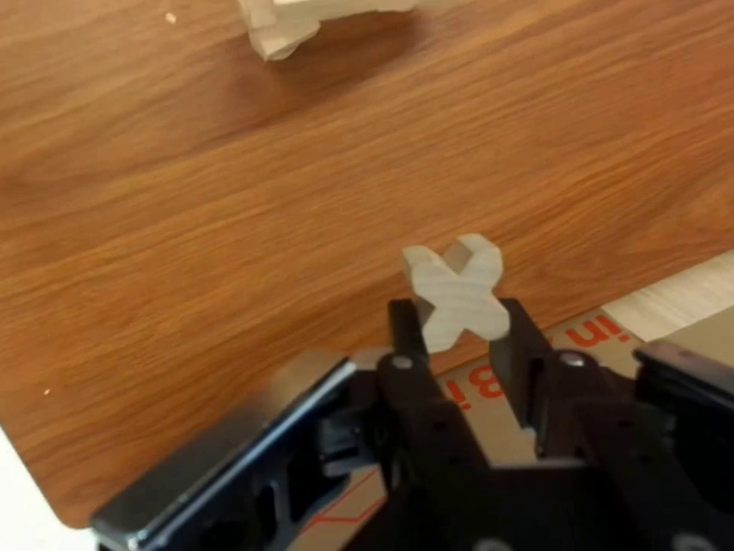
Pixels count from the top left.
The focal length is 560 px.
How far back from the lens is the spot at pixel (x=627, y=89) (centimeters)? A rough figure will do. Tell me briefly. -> About 36 centimeters from the camera.
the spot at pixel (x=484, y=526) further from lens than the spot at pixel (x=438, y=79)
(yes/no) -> no
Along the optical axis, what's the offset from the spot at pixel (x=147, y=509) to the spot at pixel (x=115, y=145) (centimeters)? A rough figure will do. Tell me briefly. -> 23 centimeters farther.
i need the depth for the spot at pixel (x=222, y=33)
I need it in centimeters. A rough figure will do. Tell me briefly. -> Somewhere near 31 centimeters.
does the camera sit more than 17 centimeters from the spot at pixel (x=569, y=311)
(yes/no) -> yes
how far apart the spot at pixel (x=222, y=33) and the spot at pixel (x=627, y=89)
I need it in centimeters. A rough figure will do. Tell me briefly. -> It's about 25 centimeters.
